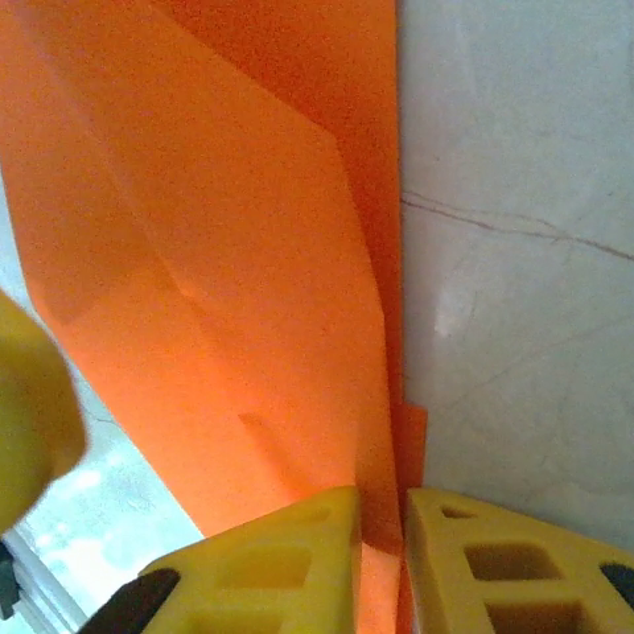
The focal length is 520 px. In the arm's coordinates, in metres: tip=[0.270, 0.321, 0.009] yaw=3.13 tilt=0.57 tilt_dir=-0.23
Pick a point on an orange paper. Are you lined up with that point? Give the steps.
Orange paper: at (198, 151)
Going straight down, the gripper lands at: (388, 514)
Error right in the image ≈ -0.033 m
Error up in the image ≈ 0.062 m
Image right, in the arm's axes = (cos(yaw), sin(yaw)) = (cos(3.13), sin(3.13)) = (-1.000, 0.012)
Image up, in the arm's axes = (-sin(yaw), cos(yaw)) = (-0.012, -1.000)
Move = error right * image right + error up * image up = -0.033 * (-1.000, 0.012) + 0.062 * (-0.012, -1.000) = (0.032, -0.062) m
Goal = tip + move = (0.270, 0.321) + (0.032, -0.062) = (0.302, 0.259) m
Distance to move = sqrt(0.032^2 + (-0.062)^2) = 0.070 m
Lined up (within 0.02 m)? 0.070 >= 0.02, so no
